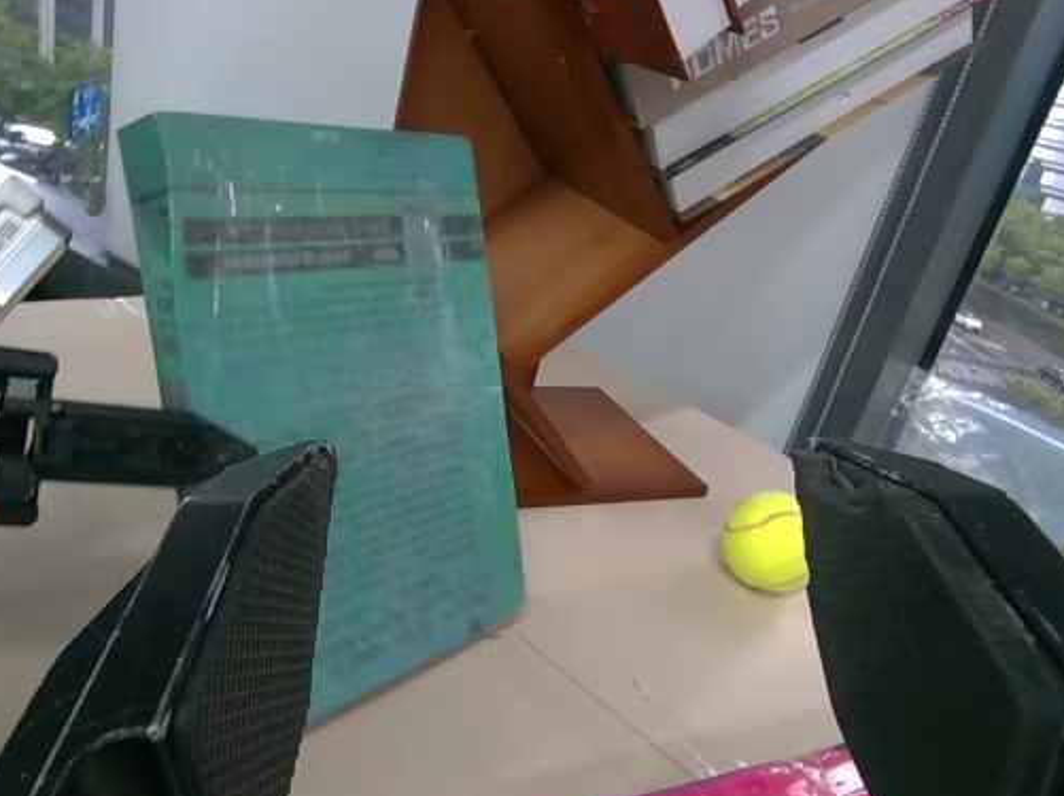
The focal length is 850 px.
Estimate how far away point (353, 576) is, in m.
0.35
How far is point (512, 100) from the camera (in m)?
0.58
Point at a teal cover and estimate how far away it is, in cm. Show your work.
Position in the image: (315, 268)
Endpoints: (291, 123), (384, 684)
Size in the image = √((384 - 291)² + (684 - 123)²) = 569 px
Actual size ≈ 23.8 cm
Distance = focal length × actual size / size in the image = 850 × 23.8 / 569 = 35.6 cm
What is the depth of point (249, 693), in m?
0.07
